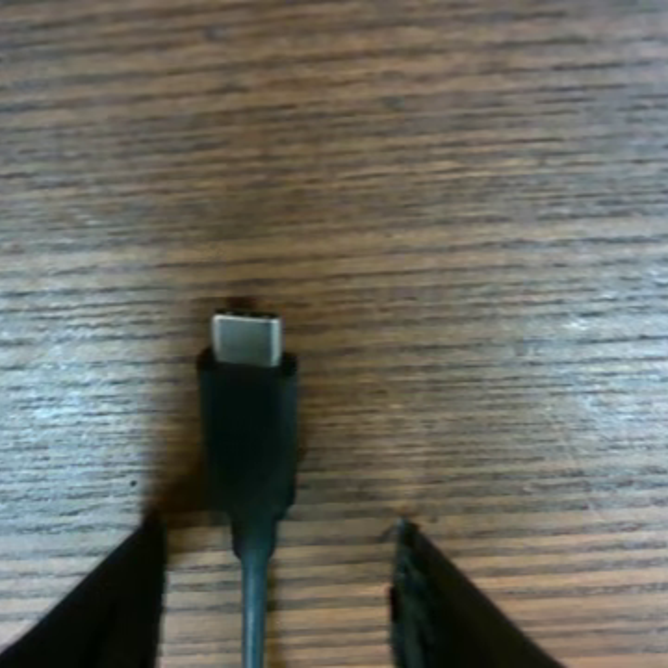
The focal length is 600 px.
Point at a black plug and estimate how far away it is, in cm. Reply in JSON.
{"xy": [245, 368], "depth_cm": 7.6}
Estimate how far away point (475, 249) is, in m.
0.070
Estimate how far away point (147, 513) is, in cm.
9.2
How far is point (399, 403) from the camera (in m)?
0.081
